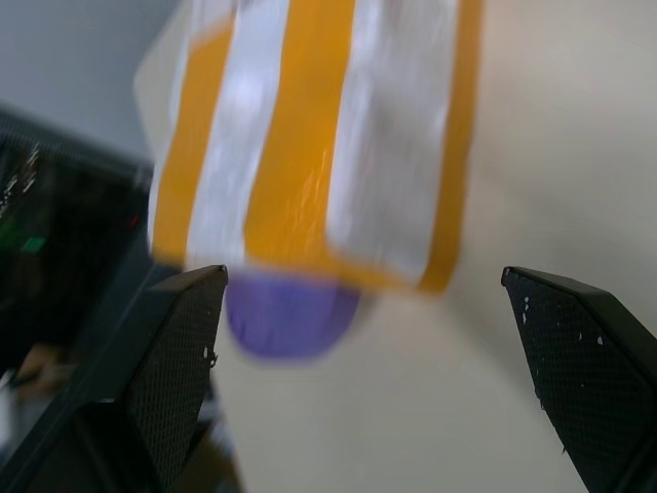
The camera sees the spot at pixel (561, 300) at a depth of 7.8 centimetres.
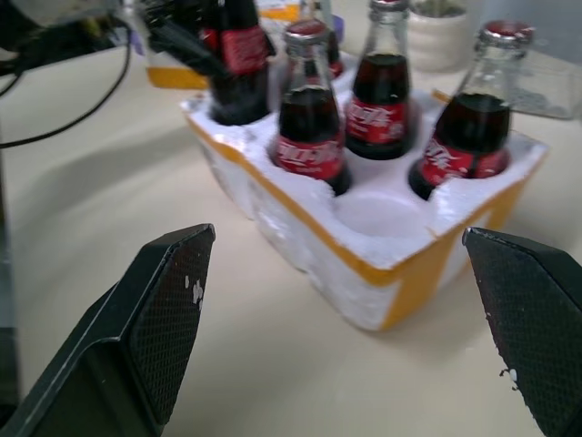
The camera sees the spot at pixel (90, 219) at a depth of 39.0 centimetres.
